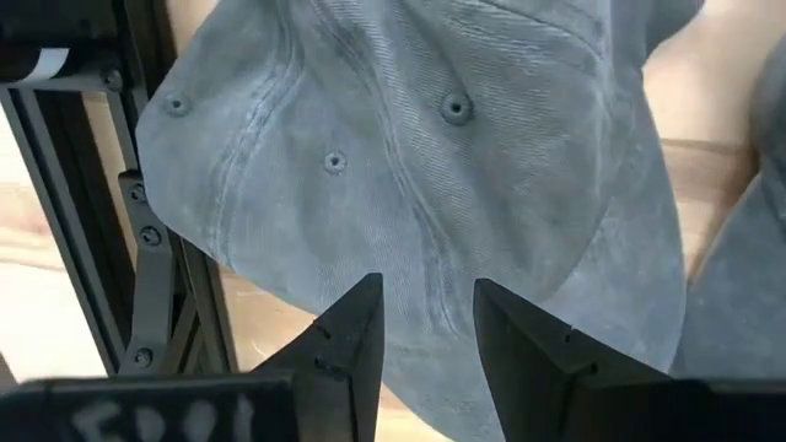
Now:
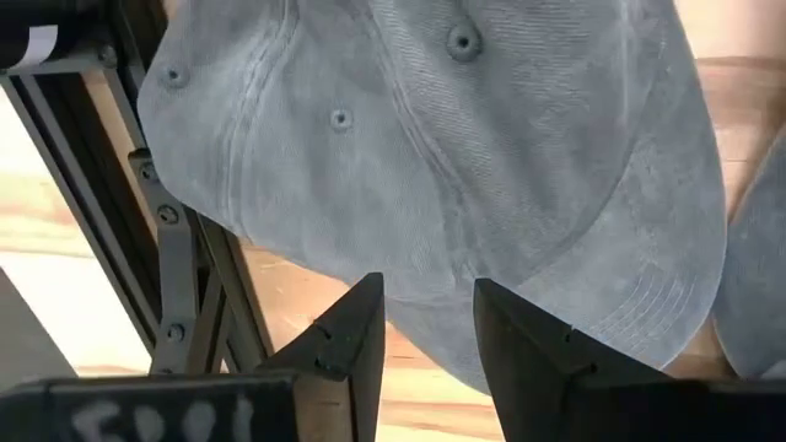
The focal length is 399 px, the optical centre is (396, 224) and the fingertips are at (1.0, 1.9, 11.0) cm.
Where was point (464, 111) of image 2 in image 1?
[451, 169]
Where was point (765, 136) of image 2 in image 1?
[719, 213]
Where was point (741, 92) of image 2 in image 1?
[699, 171]
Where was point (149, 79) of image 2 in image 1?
[151, 105]
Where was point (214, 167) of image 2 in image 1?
[206, 196]
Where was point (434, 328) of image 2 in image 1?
[406, 370]
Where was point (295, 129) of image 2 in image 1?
[290, 167]
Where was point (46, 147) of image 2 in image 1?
[33, 158]
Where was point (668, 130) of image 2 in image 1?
[635, 200]
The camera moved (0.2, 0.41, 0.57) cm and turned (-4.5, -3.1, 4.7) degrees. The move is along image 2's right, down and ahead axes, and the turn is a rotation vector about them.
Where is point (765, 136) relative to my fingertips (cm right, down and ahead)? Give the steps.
In image 1: (719, 213)
Lens distortion: small
With the camera's turn undone = (719, 213) rotated by (4.5, 3.1, -4.7) degrees = (756, 151)
Shift in y = 151 - 136 = 15 px
Pixels from centre = 151 - 224 = -73 px
Depth = (focal length * move down - pixels from centre * move ahead) / shift = (399 * 0.41 - (-73) * 0.57) / 15 = (163.59 - (-41.61)) / 15 = 205.2 / 15 = 13.7 cm
Right of the camera ~ 12.9 cm
Down from the camera ~ -3.1 cm
Offset = (right, down, depth) - fingertips = (12.9, -3.1, 13.7) - (1.0, 1.9, 11.0) = (11.9, -5.0, 2.7) cm
Between the fingers? no
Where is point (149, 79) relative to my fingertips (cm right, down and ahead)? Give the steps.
In image 1: (151, 105)
Lens distortion: small, but the parallax is too slight for a reliable depth
Estimated depth ~ 14.6 cm
Right of the camera ~ -9.2 cm
Down from the camera ~ -5.4 cm
Offset = (right, down, depth) - fingertips = (-9.2, -5.4, 14.6) - (1.0, 1.9, 11.0) = (-10.2, -7.3, 3.6) cm
Between the fingers? no
